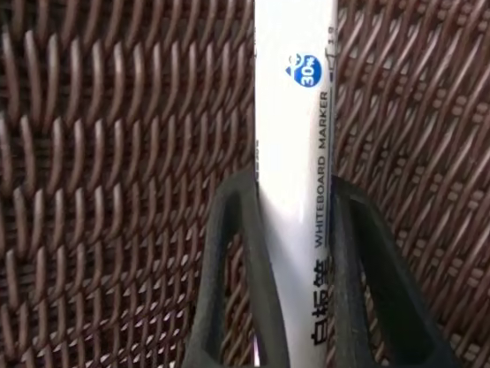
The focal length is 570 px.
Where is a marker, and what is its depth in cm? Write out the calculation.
Location: (296, 153)
Edge pixels: (260, 205), (328, 205)
Apparent size = 328 - 260 = 68 px
Real size ≈ 1.5 cm
Distance from the camera = focal length * real size / apparent size = 570 * 1.5 / 68 = 12.6 cm
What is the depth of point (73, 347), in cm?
19.2
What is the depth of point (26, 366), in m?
0.182
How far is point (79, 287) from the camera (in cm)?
17.8
